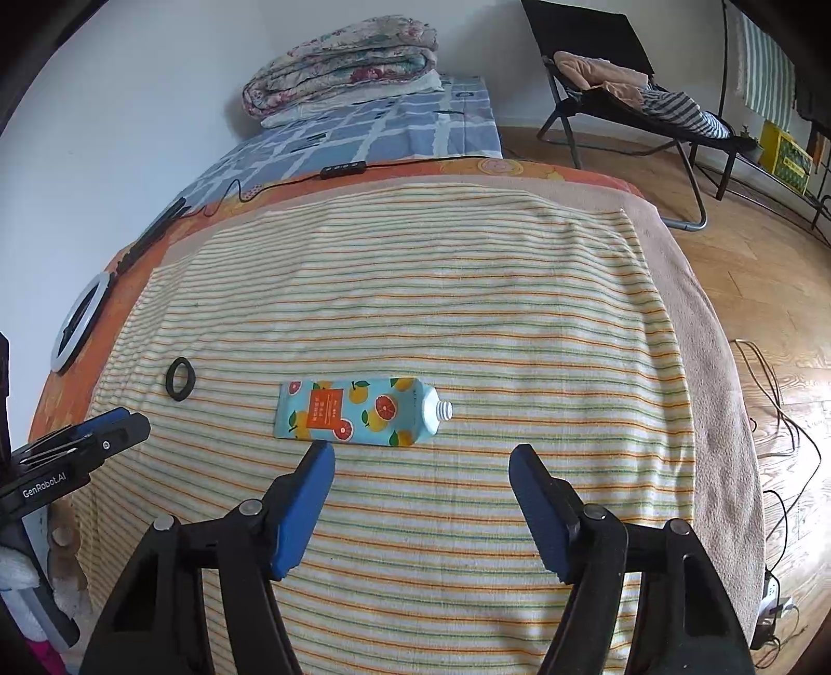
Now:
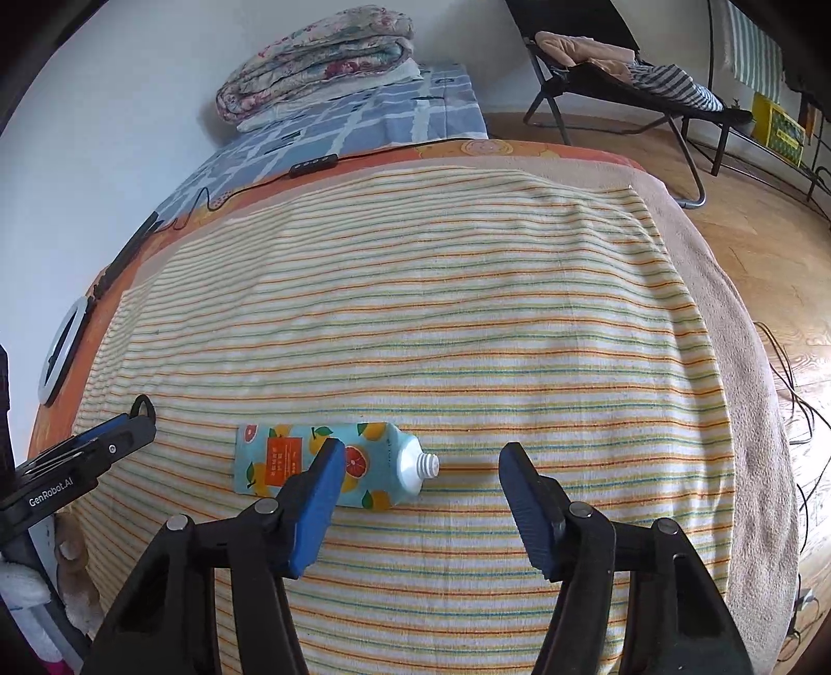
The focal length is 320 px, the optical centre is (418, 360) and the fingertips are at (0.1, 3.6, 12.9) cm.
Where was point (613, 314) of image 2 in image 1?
[593, 312]
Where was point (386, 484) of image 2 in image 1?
[410, 424]
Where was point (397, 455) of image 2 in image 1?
[422, 401]
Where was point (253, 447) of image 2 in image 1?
[297, 398]
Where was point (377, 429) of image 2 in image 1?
[406, 382]
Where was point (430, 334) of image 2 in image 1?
[447, 318]
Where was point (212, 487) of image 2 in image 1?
[252, 435]
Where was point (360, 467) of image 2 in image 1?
[390, 411]
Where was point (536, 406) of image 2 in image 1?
[527, 376]
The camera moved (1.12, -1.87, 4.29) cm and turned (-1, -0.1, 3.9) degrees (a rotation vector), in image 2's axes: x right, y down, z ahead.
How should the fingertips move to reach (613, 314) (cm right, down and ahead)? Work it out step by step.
In image 1: (593, 312)
Lens distortion: too large to triangulate
Estimated depth ~ 14.8 cm
Right of the camera ~ 10.5 cm
Down from the camera ~ -2.5 cm
From the fingertips = (right, down, depth) - fingertips = (10.5, -2.5, 14.8) - (0.1, 3.6, 12.9) = (10.4, -6.1, 1.9) cm
Would closing now pinch that exact spot? no
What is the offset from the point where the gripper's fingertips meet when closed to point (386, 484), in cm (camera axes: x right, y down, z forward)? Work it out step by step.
In image 1: (410, 424)
Lens distortion: too large to triangulate
Estimated depth ~ 12.0 cm
Right of the camera ~ -1.3 cm
Down from the camera ~ 4.9 cm
From the fingertips = (right, down, depth) - fingertips = (-1.3, 4.9, 12.0) - (0.1, 3.6, 12.9) = (-1.4, 1.3, -0.9) cm
Would closing now pinch that exact spot? maybe
